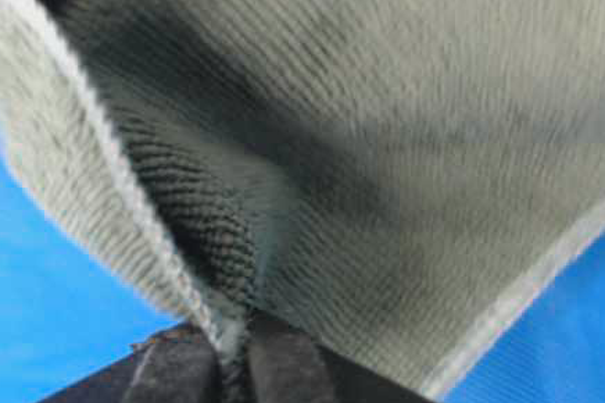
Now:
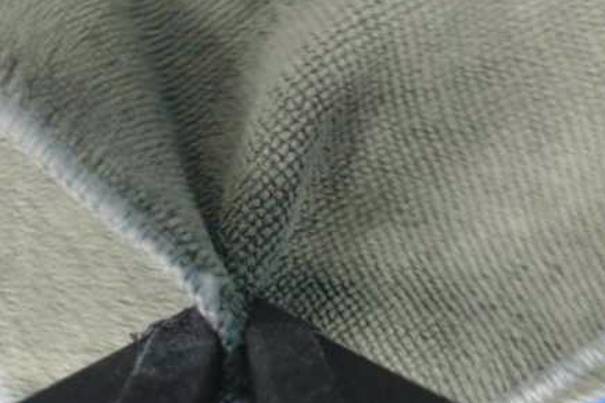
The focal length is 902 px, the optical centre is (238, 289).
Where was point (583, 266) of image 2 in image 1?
out of view
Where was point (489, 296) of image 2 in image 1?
out of view
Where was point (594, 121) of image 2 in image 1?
out of view
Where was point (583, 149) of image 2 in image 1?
out of view
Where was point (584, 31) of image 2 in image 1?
out of view
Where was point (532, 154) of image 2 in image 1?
out of view
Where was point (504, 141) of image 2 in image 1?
out of view
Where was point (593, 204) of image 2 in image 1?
out of view
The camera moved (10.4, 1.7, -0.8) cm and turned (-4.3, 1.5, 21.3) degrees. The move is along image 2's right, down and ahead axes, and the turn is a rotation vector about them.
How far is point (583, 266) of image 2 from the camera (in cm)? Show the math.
Match in image 1: out of view, so can't triangulate
Depth ≈ 19.2 cm
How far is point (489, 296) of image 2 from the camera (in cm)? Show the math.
Match in image 1: out of view, so can't triangulate
Depth ≈ 19.0 cm
